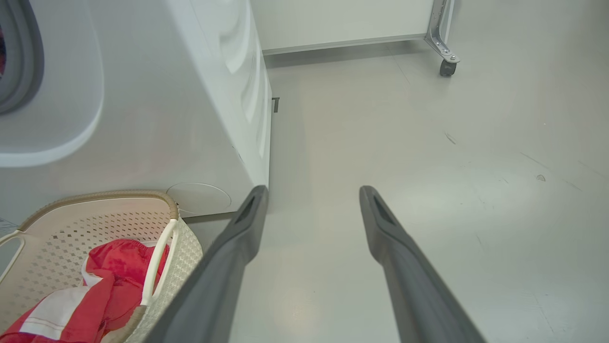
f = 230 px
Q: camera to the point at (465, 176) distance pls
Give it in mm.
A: 469
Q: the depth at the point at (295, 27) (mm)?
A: 710
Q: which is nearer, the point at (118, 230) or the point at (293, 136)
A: point at (118, 230)
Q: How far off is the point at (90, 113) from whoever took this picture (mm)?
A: 272
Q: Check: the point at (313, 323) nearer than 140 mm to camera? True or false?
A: False
